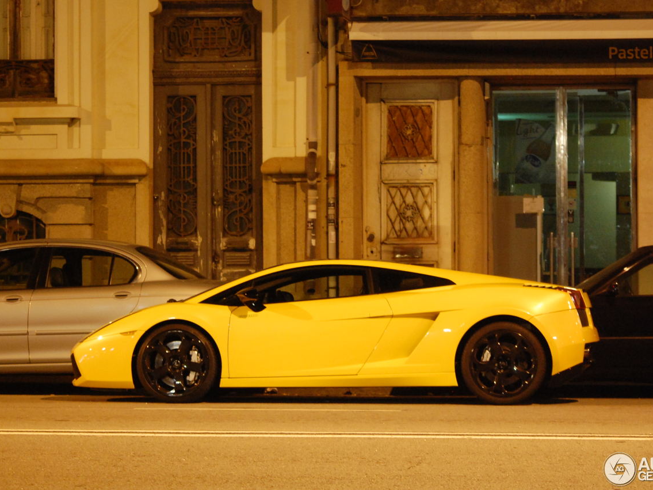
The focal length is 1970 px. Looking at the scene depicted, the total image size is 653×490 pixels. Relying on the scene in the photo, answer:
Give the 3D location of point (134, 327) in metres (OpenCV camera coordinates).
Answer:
(-1.62, 0.70, 16.60)

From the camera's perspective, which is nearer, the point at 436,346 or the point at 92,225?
the point at 436,346

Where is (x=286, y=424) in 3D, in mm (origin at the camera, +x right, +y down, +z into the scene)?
(-288, 1282, 14065)

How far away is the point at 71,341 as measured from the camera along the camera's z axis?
18245 mm

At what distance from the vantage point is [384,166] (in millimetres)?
29625

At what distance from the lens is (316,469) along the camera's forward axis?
35.9 feet

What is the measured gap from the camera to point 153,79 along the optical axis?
30.4 meters

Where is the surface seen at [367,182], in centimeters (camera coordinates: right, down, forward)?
(62, -94, 2965)

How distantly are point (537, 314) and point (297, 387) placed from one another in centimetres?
432

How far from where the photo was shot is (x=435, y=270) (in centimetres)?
1687

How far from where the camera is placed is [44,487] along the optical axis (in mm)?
10239

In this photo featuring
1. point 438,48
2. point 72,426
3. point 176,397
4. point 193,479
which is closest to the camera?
point 193,479

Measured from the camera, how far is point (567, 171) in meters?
29.9

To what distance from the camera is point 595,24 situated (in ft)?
93.2

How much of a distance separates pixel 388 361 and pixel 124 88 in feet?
47.9

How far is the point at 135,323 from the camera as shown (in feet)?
54.6

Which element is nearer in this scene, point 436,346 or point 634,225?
point 436,346

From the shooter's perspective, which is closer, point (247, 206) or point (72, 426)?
point (72, 426)

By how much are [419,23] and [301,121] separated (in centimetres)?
229

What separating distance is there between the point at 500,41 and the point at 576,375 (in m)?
13.1

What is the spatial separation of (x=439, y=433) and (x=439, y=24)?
16.1 meters

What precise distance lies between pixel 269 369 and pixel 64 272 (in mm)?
3494

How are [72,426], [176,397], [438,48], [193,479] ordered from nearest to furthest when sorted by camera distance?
[193,479] < [72,426] < [176,397] < [438,48]
